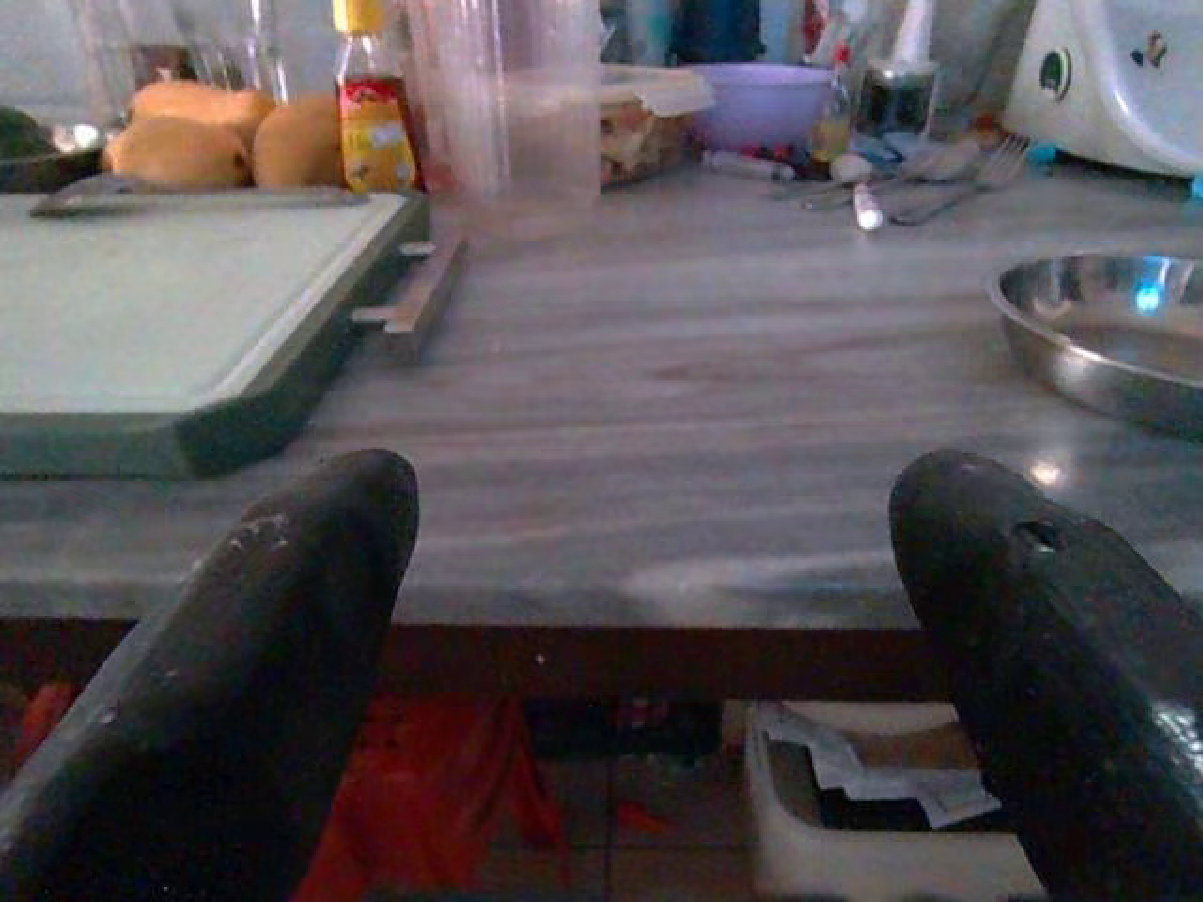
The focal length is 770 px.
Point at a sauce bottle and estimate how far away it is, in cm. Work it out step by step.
Pixel: (382, 160)
Opposite edges: (339, 98), (404, 92)
Span in pixels = sqrt((404 - 339)**2 + (98 - 92)**2) = 65 px
Real span ~ 4.0 cm
Distance = focal length * real span / span in pixels = 770 * 4.0 / 65 = 47.4 cm
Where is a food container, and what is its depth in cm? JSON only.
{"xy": [649, 104], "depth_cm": 51.3}
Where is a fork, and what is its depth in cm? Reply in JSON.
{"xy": [1000, 170], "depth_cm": 57.7}
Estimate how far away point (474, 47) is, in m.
0.41
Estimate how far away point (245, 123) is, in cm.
52.6
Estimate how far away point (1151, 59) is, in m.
0.52
